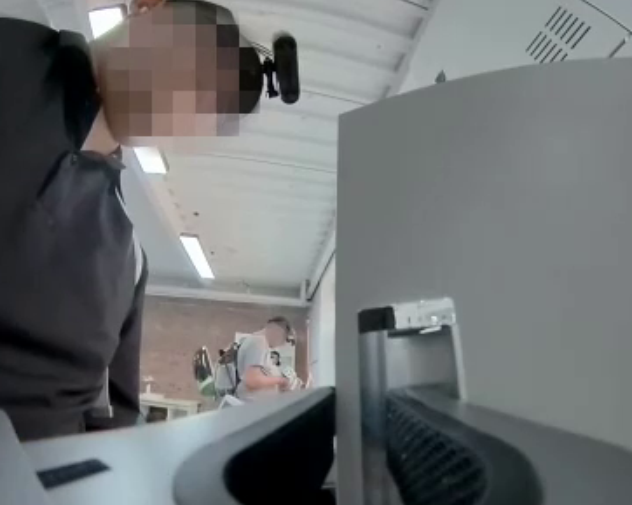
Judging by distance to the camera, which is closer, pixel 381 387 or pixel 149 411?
pixel 381 387

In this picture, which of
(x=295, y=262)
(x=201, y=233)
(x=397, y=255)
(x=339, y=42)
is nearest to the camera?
(x=397, y=255)

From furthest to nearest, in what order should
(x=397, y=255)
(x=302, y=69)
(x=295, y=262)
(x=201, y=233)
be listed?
(x=295, y=262)
(x=201, y=233)
(x=302, y=69)
(x=397, y=255)

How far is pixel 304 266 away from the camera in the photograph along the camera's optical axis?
420.0 centimetres

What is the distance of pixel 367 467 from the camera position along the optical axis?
0.096 meters

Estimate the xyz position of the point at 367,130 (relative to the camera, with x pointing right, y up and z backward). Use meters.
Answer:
(0.027, 0.070, -0.142)

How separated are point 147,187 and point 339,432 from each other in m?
2.821

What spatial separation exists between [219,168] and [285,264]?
2073mm

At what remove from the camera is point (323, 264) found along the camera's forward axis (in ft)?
12.079

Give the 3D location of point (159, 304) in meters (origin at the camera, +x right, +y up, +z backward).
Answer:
(-2.697, -0.859, -4.331)

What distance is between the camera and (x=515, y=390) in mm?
76

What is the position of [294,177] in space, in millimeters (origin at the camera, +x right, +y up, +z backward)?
(-215, 703, -2476)

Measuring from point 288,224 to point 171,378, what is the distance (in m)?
3.200

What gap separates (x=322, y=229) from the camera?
324.7 centimetres

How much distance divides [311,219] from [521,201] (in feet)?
9.809

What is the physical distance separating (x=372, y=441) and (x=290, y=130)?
2.186 metres

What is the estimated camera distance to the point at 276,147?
2.173 metres

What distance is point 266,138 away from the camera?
209.0 cm

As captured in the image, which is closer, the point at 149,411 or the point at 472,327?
the point at 472,327

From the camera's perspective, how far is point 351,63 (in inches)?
58.83

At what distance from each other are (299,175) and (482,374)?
249.1cm

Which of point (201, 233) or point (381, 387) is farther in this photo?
point (201, 233)

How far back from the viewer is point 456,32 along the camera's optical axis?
1.092 feet
